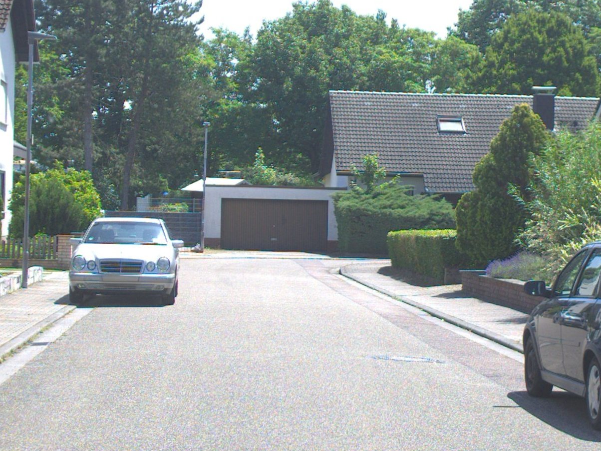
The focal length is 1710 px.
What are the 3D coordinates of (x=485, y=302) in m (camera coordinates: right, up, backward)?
(3.31, -1.37, -30.61)

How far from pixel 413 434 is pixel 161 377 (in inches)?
164

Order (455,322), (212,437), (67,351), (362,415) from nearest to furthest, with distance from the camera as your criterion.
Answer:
(212,437)
(362,415)
(67,351)
(455,322)

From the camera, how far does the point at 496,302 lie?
100 ft

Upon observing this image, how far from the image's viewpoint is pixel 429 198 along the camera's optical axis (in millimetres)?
67386

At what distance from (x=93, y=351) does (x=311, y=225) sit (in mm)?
53474

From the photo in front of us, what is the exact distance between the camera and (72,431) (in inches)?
460

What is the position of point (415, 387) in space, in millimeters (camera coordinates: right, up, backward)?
(1000, -1405, -14912)

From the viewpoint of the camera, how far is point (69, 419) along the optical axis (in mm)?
12275

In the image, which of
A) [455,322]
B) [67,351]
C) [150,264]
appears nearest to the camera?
[67,351]

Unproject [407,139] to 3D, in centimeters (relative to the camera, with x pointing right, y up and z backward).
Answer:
(450, 362, -7204)

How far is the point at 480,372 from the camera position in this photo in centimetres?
1686

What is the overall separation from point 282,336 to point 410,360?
3.13 meters

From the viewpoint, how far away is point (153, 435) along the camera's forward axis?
37.6 feet

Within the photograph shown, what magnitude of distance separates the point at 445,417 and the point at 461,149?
2322 inches

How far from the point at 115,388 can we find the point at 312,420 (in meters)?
2.51

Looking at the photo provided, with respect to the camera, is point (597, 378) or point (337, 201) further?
point (337, 201)

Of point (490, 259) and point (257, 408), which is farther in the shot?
point (490, 259)

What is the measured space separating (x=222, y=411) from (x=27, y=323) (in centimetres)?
953

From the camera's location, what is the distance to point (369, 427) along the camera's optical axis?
12.0 meters

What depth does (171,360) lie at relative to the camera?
16.9 meters

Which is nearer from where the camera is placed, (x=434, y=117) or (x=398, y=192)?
(x=398, y=192)

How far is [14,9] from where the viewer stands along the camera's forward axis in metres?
47.7
